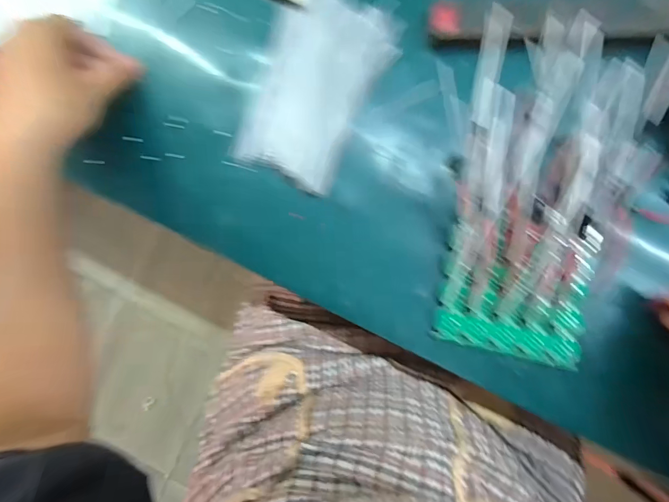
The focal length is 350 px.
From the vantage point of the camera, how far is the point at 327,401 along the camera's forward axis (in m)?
0.341

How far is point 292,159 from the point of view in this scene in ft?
0.960

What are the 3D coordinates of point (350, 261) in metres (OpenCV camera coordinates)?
(0.014, 0.009, 0.300)

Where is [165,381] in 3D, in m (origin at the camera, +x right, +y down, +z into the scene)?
(-0.499, 0.386, 1.058)

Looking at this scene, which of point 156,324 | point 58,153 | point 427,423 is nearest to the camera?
point 58,153

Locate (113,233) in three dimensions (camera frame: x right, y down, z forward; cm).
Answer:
(-60.8, -4.9, 98.7)

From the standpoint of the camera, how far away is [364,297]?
0.297 metres

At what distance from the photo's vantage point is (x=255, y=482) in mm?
289

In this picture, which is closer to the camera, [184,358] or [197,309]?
[197,309]

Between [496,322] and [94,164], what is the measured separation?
0.371 m

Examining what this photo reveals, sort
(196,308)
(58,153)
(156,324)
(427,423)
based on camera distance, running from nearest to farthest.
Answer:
(58,153), (427,423), (196,308), (156,324)

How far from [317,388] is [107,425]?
0.964 metres

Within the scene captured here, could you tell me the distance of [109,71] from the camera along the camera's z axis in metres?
0.299

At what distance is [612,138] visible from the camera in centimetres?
20.2

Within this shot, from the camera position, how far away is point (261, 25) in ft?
1.013

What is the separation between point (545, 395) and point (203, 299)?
29.90 inches

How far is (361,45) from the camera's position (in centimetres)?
28.7

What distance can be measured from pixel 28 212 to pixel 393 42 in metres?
0.302

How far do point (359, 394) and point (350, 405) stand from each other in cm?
1.6

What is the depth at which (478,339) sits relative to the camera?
0.272 meters

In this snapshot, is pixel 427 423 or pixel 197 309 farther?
pixel 197 309

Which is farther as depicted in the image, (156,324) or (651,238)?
(156,324)

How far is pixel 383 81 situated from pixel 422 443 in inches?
11.94
